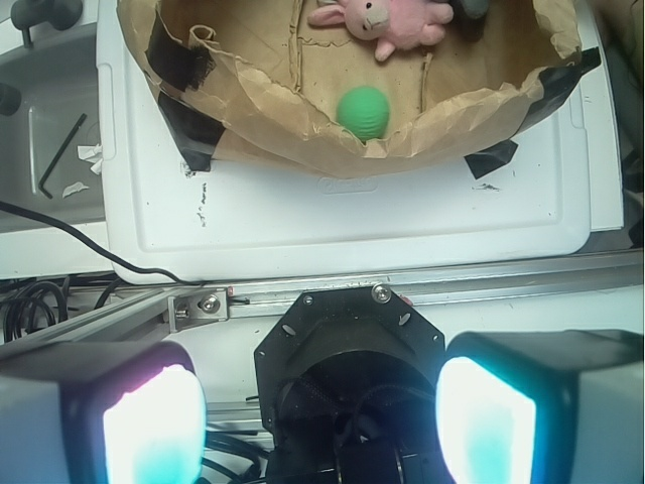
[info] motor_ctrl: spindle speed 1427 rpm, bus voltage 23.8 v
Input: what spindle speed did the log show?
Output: the log showed a spindle speed of 1427 rpm.
Input: I want to know how far the point at 424,96 is from the point at 93,294. Use mm.
Output: 362
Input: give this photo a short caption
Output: toys in a paper bag by a gripper
Input: What distance separates the ball at 363,111 from the point at 325,98, in mm?
Output: 40
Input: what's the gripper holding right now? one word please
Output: nothing
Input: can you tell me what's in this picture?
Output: a gripper with two glowing fingers is in front of a white plastic lid or bin, with an open brown paper bag on it that has a green ball and a pink stuffed animal inside.
Input: As seen in the photo, which lies farther from the camera: the ball at 363,111 or the point at 232,72?
Output: ball at 363,111
